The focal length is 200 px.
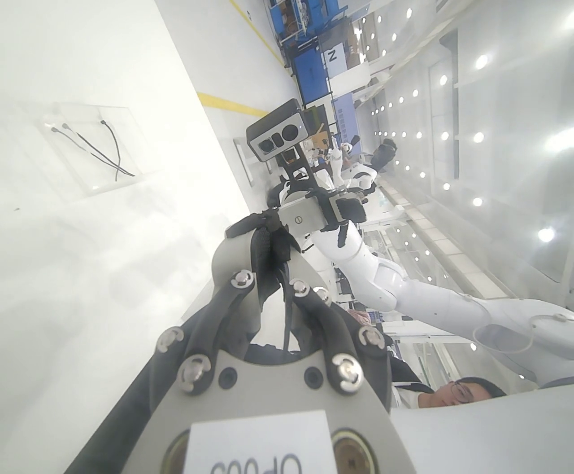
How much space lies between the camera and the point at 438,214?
228.68 inches

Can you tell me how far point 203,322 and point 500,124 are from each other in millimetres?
6529

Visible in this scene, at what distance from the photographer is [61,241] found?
228 millimetres

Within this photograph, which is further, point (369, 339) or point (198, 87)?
point (198, 87)

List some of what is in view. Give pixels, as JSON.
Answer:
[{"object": "thin black zip tie", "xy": [286, 309]}, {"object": "clear flat tray", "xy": [96, 111]}]

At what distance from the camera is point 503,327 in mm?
365

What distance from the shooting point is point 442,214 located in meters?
5.705

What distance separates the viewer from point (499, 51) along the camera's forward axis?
3888 millimetres

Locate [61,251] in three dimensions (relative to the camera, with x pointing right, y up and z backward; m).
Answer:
(-0.243, -0.018, -0.227)

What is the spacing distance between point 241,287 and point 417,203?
7593 mm

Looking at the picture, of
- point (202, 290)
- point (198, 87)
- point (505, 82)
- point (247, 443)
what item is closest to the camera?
point (247, 443)

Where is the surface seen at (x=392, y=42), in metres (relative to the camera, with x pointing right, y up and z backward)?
(3.040, 5.049, -5.239)

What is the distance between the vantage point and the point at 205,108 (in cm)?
168.1

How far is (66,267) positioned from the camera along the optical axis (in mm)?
227

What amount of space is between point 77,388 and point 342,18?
21.320ft

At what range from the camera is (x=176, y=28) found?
1.542 m

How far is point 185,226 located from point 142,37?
37.8 cm

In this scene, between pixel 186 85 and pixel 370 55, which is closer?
pixel 186 85
